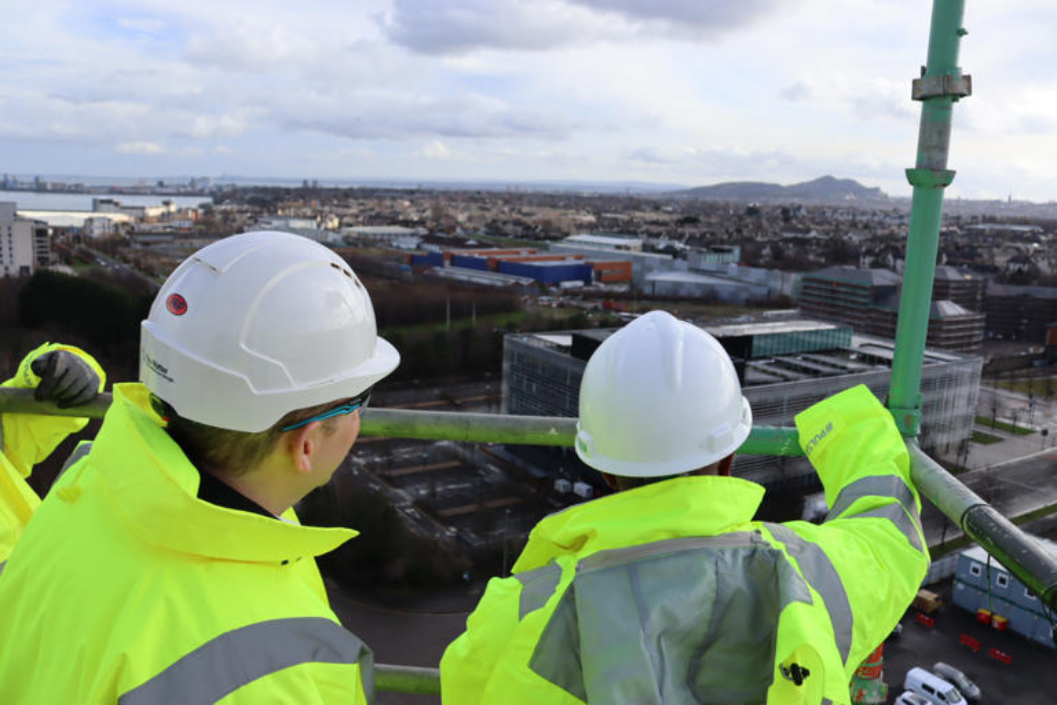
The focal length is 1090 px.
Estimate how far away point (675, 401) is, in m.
1.13
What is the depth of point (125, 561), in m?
0.94
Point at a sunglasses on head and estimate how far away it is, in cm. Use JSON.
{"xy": [335, 411], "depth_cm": 109.8}
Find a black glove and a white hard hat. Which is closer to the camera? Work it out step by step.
Black glove: at (63, 379), depth ~ 162.8 cm
White hard hat: at (260, 333), depth ~ 106.3 cm
Depths: 106.3 < 162.8
Closer: white hard hat
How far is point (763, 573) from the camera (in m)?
1.02
